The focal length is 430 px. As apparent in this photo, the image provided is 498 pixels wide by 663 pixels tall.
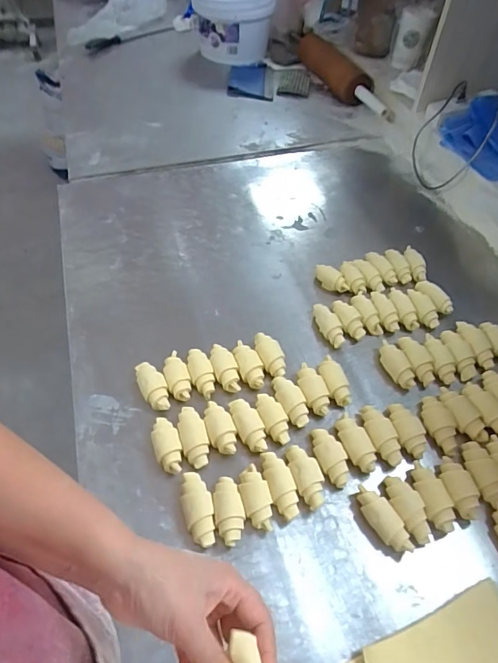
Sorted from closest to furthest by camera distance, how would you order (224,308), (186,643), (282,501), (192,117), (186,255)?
1. (186,643)
2. (282,501)
3. (224,308)
4. (186,255)
5. (192,117)

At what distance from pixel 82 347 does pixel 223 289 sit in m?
0.247

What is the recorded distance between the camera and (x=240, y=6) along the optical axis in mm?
1126

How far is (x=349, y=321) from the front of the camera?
27.08 inches

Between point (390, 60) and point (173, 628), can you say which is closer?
point (173, 628)

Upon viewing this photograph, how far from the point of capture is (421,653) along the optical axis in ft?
1.432

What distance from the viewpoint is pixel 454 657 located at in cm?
43.2

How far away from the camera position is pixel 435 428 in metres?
0.582

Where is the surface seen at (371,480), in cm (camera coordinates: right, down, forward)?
(15.9, 19.2, 56.1)

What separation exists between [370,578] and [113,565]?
32.9 cm

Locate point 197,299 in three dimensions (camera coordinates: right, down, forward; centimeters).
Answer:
(-8.7, -5.5, 74.1)

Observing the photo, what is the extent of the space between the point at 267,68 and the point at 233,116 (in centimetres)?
29.1

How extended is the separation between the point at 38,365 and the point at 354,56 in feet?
5.022

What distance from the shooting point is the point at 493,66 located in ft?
2.921

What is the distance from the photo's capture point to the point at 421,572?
0.497m

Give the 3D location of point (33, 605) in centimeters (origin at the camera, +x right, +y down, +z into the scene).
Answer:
(-14.3, 18.2, 28.8)

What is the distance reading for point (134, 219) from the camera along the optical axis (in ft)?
2.817

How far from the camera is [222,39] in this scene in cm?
118.1

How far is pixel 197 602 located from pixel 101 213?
773 mm

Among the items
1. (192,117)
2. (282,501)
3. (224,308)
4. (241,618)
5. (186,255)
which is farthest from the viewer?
(192,117)

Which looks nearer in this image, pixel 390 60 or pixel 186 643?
pixel 186 643

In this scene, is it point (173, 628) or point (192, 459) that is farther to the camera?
point (192, 459)

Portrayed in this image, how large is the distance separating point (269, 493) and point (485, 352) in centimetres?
39.2
